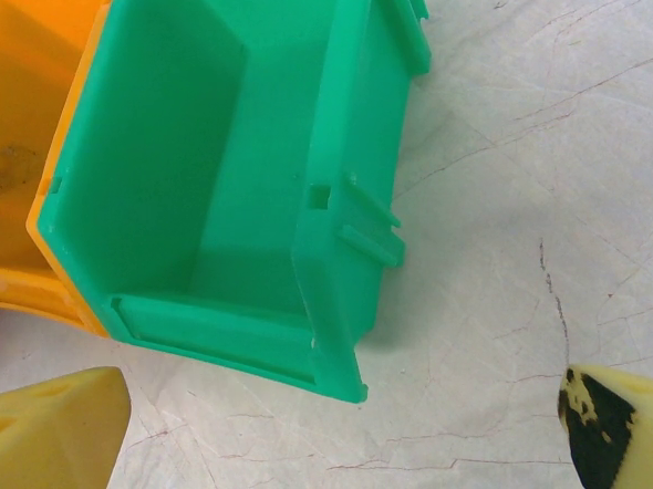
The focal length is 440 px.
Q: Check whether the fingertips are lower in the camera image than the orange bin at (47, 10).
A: Yes.
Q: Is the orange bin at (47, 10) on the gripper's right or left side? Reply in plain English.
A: To line up with the orange bin at (47, 10), the gripper must shift left.
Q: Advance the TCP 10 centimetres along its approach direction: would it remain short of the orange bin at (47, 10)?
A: Yes.
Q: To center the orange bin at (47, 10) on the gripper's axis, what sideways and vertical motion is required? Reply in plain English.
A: To line the gripper up with the orange bin at (47, 10) in its own frame, it should move 16.7 centimetres to the left and 7.4 centimetres up.
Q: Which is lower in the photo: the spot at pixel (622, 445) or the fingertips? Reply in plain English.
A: In the photo, the spot at pixel (622, 445) appears lower than the fingertips.
